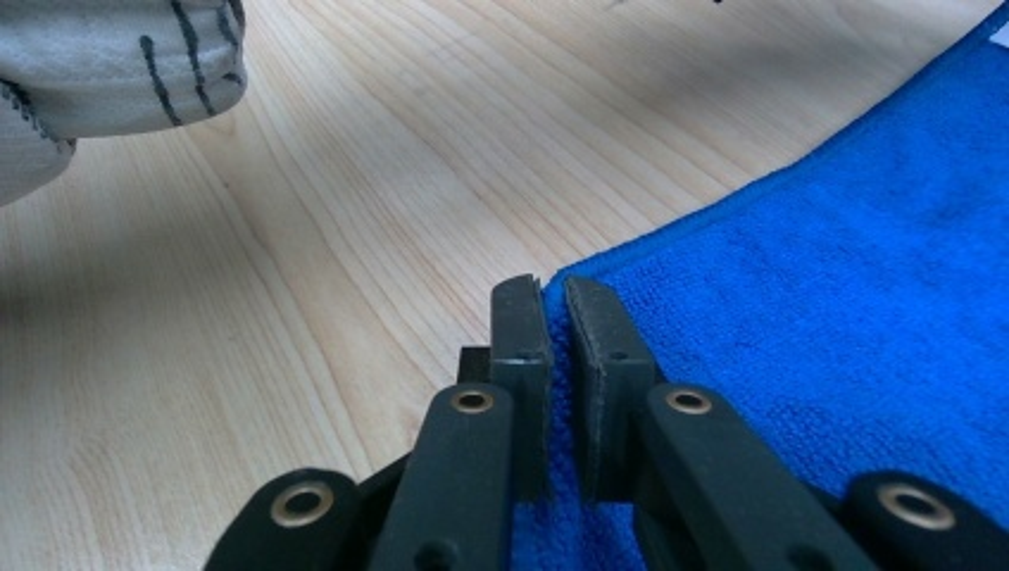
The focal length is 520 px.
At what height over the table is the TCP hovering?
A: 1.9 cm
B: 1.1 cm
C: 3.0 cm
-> C
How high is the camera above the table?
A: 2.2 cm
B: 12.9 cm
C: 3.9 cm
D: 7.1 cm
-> B
